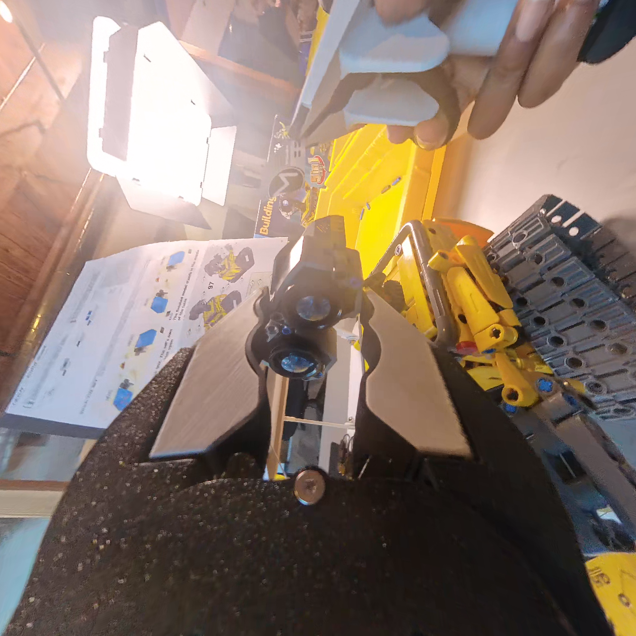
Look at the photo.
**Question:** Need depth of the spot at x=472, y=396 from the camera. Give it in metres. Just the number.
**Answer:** 0.076

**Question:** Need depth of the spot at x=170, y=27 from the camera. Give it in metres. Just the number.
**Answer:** 3.024

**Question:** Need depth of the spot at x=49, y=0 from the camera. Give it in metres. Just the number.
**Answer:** 2.549

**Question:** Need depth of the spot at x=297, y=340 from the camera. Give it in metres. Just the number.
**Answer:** 0.123

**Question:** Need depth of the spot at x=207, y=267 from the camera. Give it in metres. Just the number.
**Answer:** 0.395

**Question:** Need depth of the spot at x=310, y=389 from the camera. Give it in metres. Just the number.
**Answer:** 2.744

